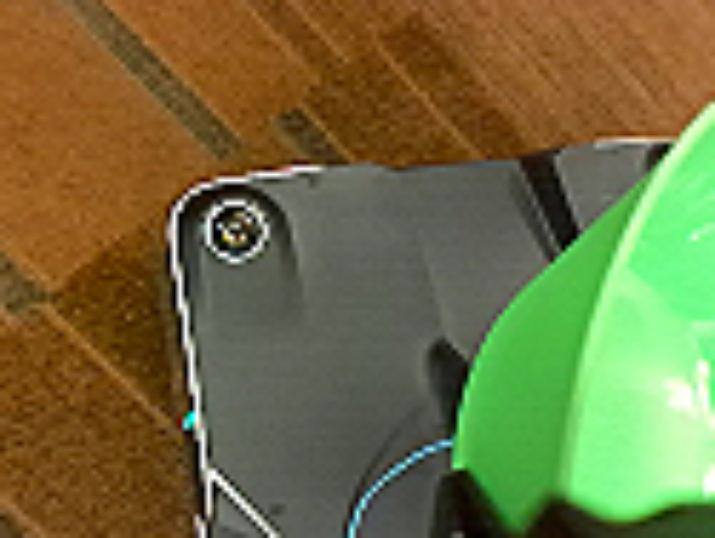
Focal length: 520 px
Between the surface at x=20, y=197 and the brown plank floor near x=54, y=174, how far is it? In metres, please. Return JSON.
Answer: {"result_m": 0.049}
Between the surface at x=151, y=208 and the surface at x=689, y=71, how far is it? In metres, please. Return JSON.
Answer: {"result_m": 1.117}
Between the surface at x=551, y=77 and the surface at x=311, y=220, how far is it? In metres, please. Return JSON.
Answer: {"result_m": 0.724}
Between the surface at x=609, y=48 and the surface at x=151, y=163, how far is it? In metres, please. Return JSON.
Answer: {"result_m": 0.901}
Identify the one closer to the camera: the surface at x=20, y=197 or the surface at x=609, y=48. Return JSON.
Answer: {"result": "surface at x=20, y=197"}
